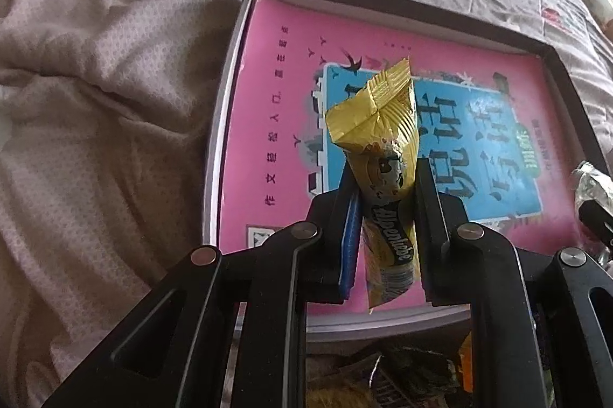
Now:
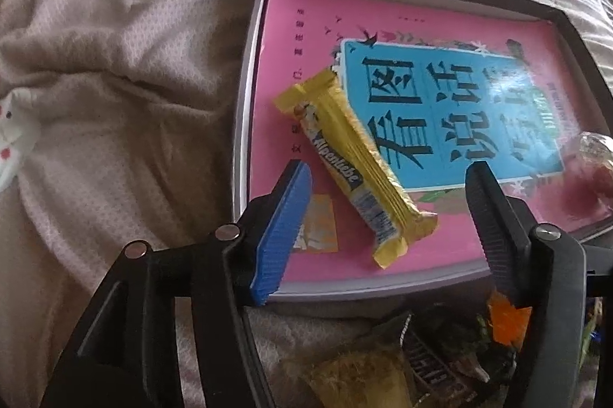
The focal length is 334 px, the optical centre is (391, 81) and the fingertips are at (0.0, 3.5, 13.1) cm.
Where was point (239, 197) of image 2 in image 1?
[210, 225]
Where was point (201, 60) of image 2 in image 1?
[177, 76]
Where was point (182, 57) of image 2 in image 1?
[158, 72]
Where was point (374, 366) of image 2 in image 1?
[341, 403]
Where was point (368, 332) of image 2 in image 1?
[336, 371]
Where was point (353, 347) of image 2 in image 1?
[321, 385]
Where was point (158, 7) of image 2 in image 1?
[137, 14]
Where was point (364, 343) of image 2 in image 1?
[332, 381]
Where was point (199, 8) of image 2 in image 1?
[179, 17]
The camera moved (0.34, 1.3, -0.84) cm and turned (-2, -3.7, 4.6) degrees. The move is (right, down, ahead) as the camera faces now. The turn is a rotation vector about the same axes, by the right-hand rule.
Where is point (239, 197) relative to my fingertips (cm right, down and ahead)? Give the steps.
Match in image 1: (210, 225)
Lens distortion: too large to triangulate
Depth by eye ≈ 13.8 cm
Right of the camera ≈ -7.1 cm
Down from the camera ≈ 5.4 cm
From the fingertips = (right, down, depth) - fingertips = (-7.1, 5.4, 13.8) - (0.0, 3.5, 13.1) = (-7.1, 1.9, 0.7) cm
Is that point where the fingertips would close? no
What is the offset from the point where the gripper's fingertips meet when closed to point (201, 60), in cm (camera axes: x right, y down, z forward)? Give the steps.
Match in image 1: (177, 76)
Lens distortion: too large to triangulate
Depth by eye ≈ 17.1 cm
Right of the camera ≈ -11.0 cm
Down from the camera ≈ -1.2 cm
From the fingertips = (right, down, depth) - fingertips = (-11.0, -1.2, 17.1) - (0.0, 3.5, 13.1) = (-11.0, -4.7, 4.0) cm
Is that point where the fingertips would close? no
